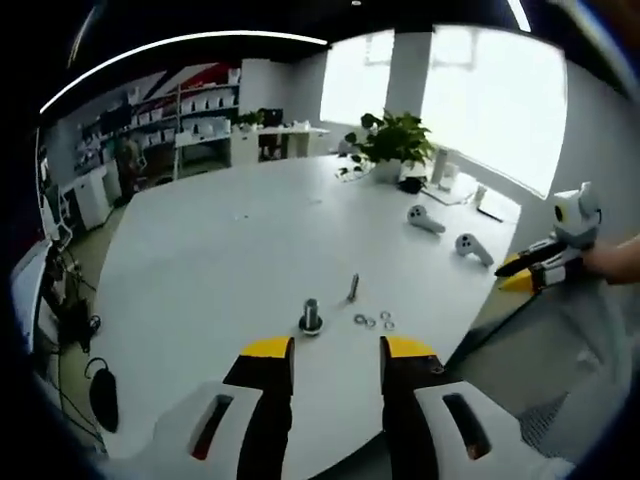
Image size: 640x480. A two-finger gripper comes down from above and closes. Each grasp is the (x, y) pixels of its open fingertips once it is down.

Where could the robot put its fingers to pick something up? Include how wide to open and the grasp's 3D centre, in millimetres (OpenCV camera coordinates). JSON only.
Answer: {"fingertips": [[298, 314], [323, 318]], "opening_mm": 37, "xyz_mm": [-33, 105, 294]}

